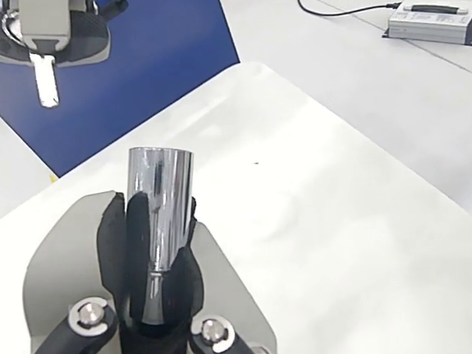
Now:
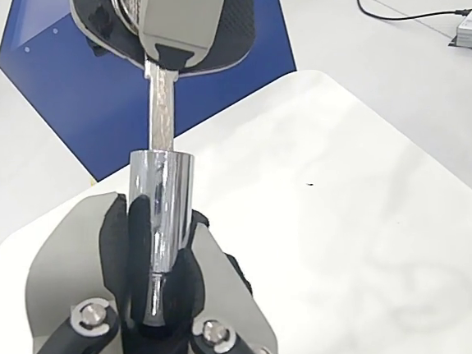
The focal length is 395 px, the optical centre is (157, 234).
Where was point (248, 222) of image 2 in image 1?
[203, 202]
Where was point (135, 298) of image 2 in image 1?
moved
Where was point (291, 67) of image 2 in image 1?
[234, 60]
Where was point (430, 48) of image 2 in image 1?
[365, 40]
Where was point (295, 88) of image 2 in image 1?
[240, 79]
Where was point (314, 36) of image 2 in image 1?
[260, 34]
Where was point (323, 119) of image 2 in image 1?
[265, 105]
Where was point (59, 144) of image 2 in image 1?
[18, 151]
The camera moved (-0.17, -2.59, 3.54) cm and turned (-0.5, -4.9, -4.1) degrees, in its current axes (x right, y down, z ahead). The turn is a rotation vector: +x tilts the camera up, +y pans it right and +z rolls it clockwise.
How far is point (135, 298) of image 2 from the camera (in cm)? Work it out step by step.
In image 1: it moved, so can't triangulate
Estimated depth: about 11.0 cm
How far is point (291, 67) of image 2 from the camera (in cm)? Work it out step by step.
In image 1: (234, 60)
Lens distortion: small
With the camera's turn undone = (234, 60) rotated by (0.5, 4.9, 4.1) degrees = (283, 59)
Shift in x = 283 - 291 = -8 px, too small to triangulate
Estimated depth: about 65.4 cm
